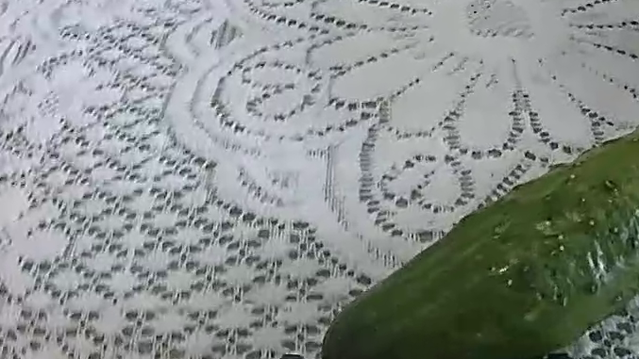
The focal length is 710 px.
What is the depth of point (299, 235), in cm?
20.3
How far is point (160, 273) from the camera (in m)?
0.193
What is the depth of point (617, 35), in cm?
28.0
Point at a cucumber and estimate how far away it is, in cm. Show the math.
Pixel: (560, 252)
Edges: (519, 186), (598, 321)
Size in the image = sqrt((598 - 519)^2 + (321 - 186)^2) = 156 px
Physical size ≈ 3.7 cm
Depth = focal length * physical size / size in the image = 710 * 3.7 / 156 = 16.8 cm
